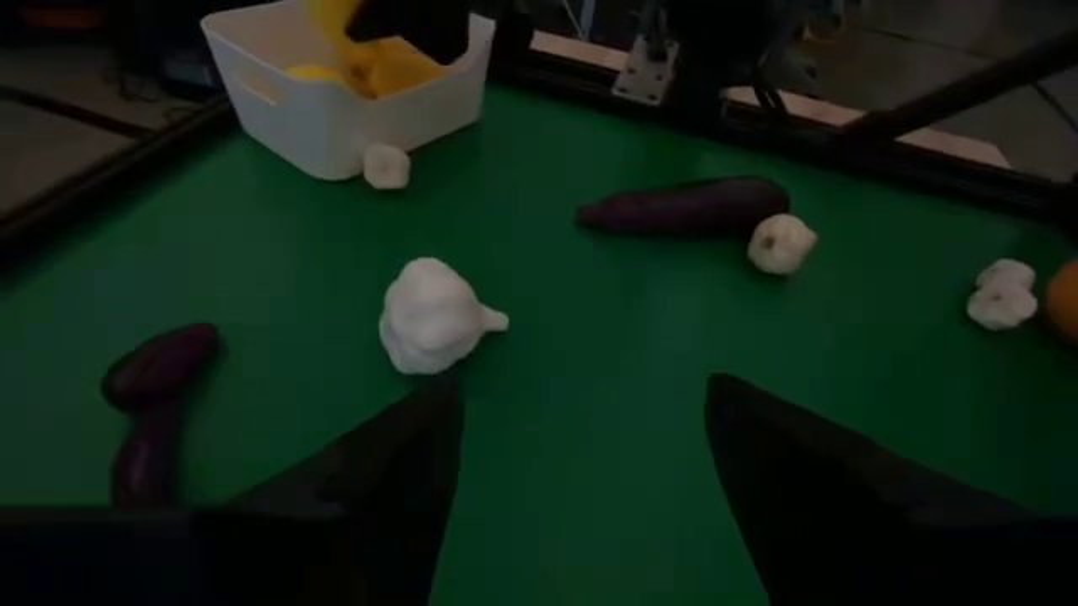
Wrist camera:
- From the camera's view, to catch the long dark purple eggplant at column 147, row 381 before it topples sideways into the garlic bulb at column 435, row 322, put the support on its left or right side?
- Right
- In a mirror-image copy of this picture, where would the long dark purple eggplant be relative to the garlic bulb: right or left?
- Right
